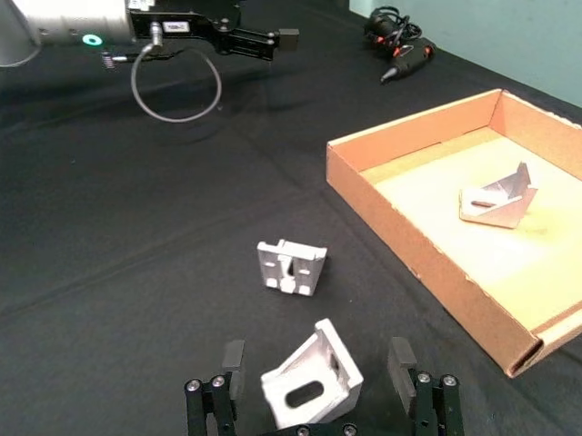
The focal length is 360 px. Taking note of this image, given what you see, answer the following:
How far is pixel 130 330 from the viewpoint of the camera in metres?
0.226

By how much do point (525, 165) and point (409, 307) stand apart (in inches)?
5.45

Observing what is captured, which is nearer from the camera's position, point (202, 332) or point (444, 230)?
point (202, 332)

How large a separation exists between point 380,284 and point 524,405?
10.0cm

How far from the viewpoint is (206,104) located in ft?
1.414

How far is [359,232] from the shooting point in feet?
0.915

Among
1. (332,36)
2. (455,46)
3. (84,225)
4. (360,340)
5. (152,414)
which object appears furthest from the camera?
(455,46)

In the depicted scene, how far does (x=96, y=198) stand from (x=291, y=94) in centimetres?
25.6

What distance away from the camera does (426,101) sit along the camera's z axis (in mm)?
426

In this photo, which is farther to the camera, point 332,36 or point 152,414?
point 332,36

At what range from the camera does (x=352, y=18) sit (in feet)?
2.130

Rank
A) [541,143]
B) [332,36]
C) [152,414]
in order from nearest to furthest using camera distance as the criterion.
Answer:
[152,414] → [541,143] → [332,36]

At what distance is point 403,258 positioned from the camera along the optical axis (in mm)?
253

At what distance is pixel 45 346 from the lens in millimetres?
220

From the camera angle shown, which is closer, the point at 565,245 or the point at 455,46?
the point at 565,245

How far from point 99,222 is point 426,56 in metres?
0.454

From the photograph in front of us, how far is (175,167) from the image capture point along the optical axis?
1.128 ft

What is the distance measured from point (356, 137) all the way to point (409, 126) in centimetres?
5.9

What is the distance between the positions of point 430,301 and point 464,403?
0.207ft

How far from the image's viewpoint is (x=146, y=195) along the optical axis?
317 mm

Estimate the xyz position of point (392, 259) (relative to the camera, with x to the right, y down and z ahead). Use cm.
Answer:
(7.4, 2.9, 25.9)

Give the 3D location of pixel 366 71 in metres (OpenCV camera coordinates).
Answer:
(0.103, -0.202, 0.487)

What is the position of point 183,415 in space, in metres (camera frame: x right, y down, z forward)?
(-0.058, 0.106, 0.191)
